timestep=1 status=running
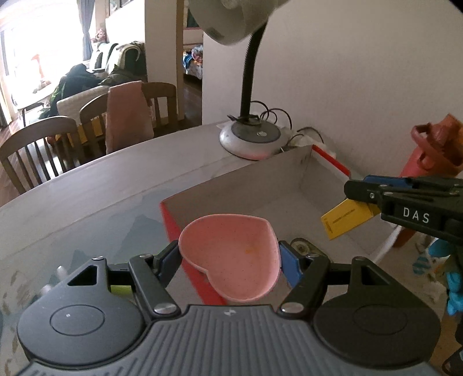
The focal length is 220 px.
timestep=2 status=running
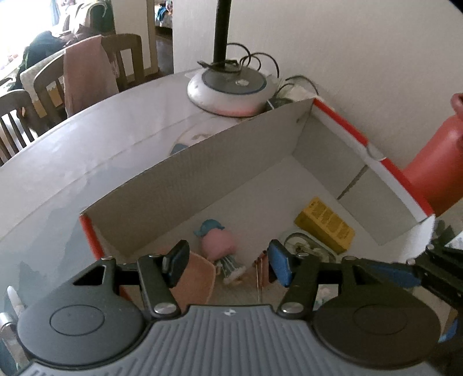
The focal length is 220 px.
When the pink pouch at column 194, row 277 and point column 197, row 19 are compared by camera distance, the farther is point column 197, row 19.
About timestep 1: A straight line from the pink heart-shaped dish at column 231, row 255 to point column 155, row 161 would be 37.6 centimeters long.
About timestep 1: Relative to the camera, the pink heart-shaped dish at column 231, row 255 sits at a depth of 13.7 centimeters.
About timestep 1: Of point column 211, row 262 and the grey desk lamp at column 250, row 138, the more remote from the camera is the grey desk lamp at column 250, row 138.
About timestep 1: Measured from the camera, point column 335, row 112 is 51.4 centimeters away.
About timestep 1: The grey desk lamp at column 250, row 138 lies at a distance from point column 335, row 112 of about 26.2 centimeters.
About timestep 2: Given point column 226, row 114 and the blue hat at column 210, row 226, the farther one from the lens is point column 226, row 114.
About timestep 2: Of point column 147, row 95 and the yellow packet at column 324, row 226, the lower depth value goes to the yellow packet at column 324, row 226.
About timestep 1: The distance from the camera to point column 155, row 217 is 34.9 centimeters.
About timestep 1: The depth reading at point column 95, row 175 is 41.5 centimeters.
